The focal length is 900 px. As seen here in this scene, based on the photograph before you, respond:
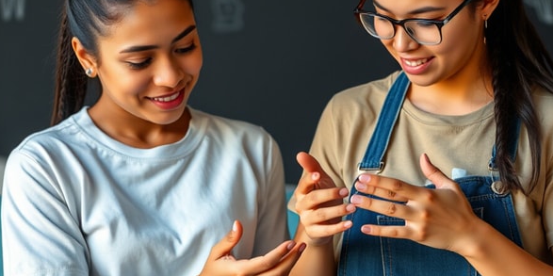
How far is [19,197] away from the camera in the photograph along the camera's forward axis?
1.60 meters

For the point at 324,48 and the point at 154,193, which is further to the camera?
the point at 324,48

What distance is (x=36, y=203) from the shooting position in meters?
1.59

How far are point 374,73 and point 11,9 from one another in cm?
129

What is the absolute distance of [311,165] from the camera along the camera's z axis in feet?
4.96

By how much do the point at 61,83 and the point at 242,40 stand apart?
4.49 ft

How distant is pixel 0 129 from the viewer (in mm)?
3242

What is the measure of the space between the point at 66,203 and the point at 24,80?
172cm

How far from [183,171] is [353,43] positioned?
1.50m

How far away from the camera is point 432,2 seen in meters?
1.52

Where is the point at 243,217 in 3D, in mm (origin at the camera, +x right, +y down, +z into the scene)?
(-63, 151, 1725)

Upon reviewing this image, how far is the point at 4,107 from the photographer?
3233mm

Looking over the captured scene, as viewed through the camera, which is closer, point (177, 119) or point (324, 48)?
point (177, 119)

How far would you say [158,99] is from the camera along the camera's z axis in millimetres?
1625

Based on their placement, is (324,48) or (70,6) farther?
(324,48)

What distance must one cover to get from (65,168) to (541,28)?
1.97m

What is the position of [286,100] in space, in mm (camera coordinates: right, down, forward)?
(36, -131, 3152)

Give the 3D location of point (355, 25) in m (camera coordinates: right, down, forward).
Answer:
(0.27, -0.39, 3.11)

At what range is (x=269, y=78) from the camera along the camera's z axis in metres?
3.15

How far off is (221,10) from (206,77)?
238 millimetres

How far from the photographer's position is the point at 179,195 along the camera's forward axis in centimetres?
170
